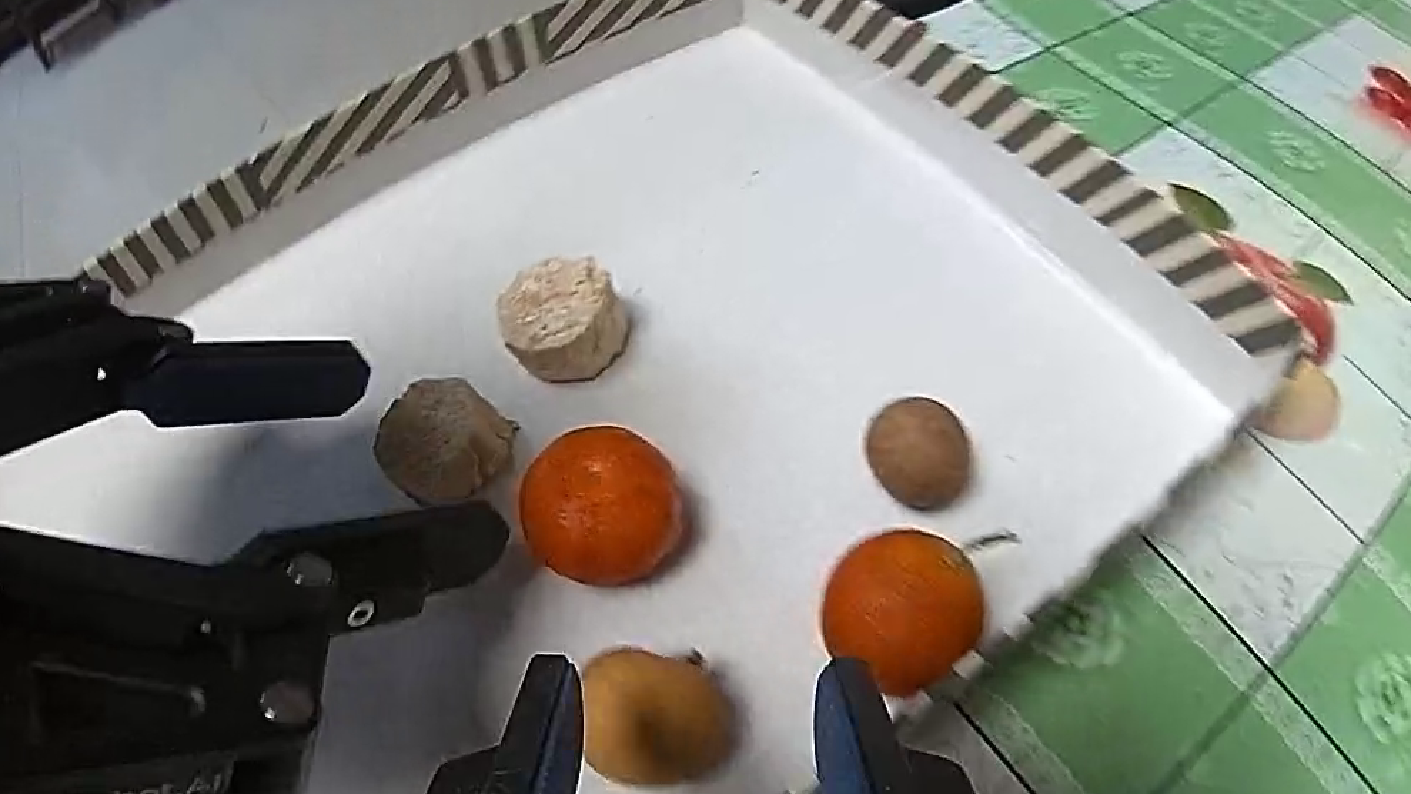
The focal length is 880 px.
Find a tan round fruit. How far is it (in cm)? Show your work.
Pixel: (656, 720)
Edges: (657, 654), (657, 786)
Apparent size = 786 - 654 = 132 px
Physical size: about 2.4 cm
Depth = focal length * physical size / apparent size = 880 * 2.4 / 132 = 16.0 cm
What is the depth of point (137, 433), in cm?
22.8
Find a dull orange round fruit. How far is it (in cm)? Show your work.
Pixel: (601, 507)
Edges: (518, 505), (681, 505)
Apparent size = 681 - 518 = 163 px
Physical size: about 3.3 cm
Depth = focal length * physical size / apparent size = 880 * 3.3 / 163 = 17.8 cm
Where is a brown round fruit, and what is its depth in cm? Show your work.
Pixel: (918, 443)
Edges: (865, 453), (970, 453)
Apparent size = 970 - 865 = 105 px
Physical size: about 2.2 cm
Depth = focal length * physical size / apparent size = 880 * 2.2 / 105 = 18.4 cm
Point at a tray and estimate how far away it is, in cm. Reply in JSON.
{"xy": [831, 217], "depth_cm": 23.7}
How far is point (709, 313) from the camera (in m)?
0.224
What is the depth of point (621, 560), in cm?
17.1
